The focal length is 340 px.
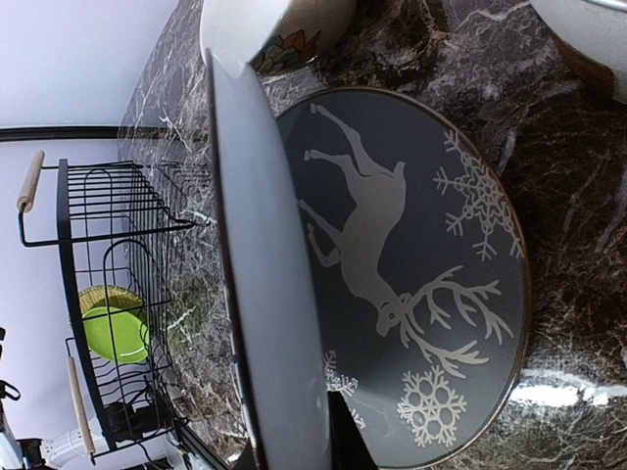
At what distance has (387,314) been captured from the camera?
6.31 inches

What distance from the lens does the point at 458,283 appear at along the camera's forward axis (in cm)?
12.3

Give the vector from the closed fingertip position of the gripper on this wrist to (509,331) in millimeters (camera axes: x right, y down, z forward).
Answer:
(72, -18, 7)

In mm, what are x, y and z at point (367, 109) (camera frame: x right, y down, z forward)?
(29, -57, 143)

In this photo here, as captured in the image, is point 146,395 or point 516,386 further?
point 146,395

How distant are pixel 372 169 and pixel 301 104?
5.7cm

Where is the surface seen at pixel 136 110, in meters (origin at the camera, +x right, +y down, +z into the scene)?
(-0.354, -0.264, 0.614)

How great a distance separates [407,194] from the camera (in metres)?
0.141

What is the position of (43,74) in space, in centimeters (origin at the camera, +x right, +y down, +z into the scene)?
(-56.0, -34.4, 51.0)

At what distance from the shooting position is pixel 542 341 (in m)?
0.109

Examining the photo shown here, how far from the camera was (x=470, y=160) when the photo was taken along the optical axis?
0.108 meters

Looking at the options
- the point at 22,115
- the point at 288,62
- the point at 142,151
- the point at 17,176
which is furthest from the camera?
the point at 17,176

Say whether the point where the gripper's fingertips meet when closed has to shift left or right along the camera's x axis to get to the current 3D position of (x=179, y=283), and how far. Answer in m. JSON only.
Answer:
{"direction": "left", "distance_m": 0.172}

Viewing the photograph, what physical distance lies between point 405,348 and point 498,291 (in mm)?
60

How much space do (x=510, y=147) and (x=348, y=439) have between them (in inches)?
4.75

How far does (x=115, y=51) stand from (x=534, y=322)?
748 mm

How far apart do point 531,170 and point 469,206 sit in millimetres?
32

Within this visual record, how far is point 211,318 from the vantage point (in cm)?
36.0

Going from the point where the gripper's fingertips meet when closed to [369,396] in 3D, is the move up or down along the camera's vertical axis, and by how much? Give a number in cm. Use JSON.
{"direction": "down", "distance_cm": 3.7}

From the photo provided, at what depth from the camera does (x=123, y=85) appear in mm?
660

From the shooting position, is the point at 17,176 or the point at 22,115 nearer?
the point at 22,115

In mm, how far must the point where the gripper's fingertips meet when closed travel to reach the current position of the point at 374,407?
91

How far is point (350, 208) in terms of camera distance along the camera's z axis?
173mm

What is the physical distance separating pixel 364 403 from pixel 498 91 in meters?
0.172

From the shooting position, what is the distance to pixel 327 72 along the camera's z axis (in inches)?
7.52

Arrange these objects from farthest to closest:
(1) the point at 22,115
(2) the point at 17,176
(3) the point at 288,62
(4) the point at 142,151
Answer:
(2) the point at 17,176 > (1) the point at 22,115 > (4) the point at 142,151 > (3) the point at 288,62

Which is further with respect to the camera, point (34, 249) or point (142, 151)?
point (34, 249)
